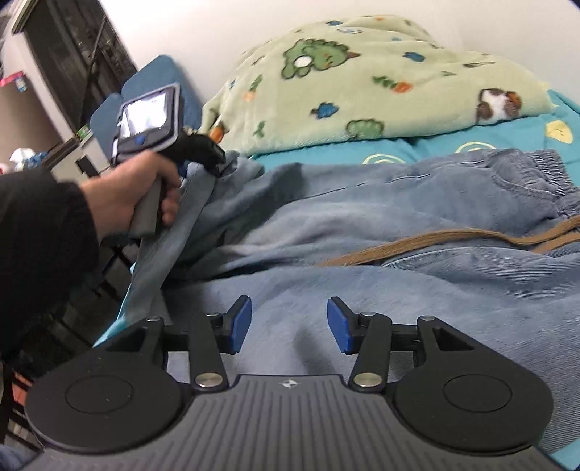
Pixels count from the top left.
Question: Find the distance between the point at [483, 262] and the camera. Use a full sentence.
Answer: The camera sees the point at [483, 262] at a depth of 0.163 m.

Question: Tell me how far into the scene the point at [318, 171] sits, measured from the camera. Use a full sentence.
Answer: The point at [318, 171] has a depth from the camera of 0.390 m.

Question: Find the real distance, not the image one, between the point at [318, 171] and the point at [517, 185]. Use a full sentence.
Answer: In the real scene, the point at [318, 171] and the point at [517, 185] are separated by 0.273 m, point to point.

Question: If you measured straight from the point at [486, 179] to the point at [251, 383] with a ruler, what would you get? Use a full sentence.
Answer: The 3D distance between the point at [486, 179] and the point at [251, 383] comes to 0.300 m.

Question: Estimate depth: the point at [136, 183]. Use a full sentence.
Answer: The camera sees the point at [136, 183] at a depth of 0.215 m.

